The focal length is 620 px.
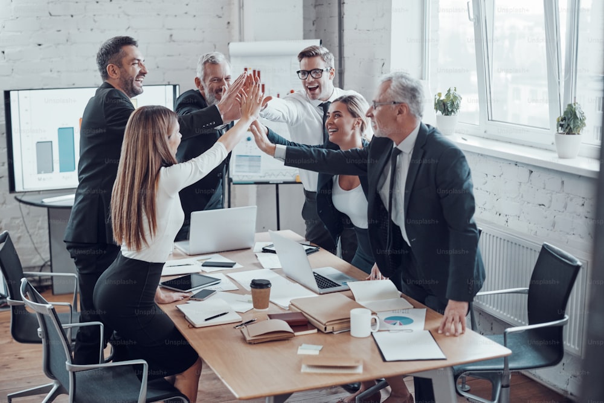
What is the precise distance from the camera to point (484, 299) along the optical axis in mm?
3449

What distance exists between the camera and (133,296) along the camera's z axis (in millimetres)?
2203

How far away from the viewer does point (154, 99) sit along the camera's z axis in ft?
15.4

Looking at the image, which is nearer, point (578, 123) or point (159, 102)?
point (578, 123)

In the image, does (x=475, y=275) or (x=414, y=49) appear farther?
(x=414, y=49)

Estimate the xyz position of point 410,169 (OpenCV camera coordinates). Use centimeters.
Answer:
(41, -12, 230)

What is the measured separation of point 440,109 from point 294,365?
7.95ft

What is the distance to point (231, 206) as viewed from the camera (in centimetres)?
545

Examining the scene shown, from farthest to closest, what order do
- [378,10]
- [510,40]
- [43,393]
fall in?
1. [378,10]
2. [510,40]
3. [43,393]

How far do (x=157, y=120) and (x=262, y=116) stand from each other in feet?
3.68

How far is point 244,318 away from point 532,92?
87.3 inches

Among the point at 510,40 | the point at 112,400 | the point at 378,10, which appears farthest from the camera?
the point at 378,10

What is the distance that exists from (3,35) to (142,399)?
11.5ft

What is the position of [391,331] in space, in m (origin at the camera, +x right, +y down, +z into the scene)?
(0.30, 0.44, 2.07)

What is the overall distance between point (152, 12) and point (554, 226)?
3449 millimetres

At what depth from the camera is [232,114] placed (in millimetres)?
2945

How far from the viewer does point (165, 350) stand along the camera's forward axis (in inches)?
88.4

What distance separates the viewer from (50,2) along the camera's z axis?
4.59 metres

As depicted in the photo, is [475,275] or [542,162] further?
[542,162]

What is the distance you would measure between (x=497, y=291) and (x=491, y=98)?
156 cm

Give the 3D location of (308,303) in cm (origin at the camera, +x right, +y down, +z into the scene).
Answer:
(3, 38, 228)

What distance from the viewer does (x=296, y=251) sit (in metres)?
2.49

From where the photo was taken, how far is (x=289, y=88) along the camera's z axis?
4535 mm
